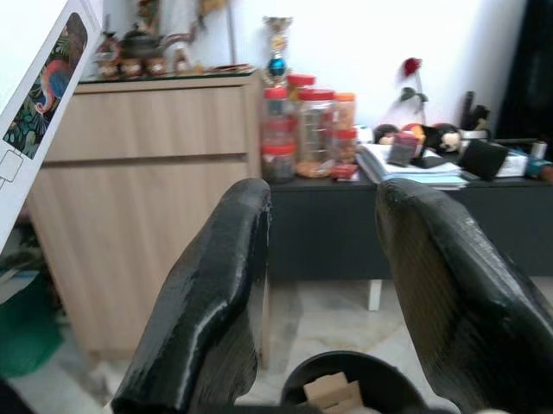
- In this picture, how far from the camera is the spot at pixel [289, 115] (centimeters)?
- about 105.3 centimeters
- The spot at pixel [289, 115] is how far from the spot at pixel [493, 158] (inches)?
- about 23.9 inches
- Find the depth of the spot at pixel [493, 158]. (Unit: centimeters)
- about 101.5 centimeters
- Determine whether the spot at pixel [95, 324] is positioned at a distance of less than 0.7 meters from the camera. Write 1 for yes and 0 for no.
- 0
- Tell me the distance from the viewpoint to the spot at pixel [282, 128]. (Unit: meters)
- about 1.030 meters
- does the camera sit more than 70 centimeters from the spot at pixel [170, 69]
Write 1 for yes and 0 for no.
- 1
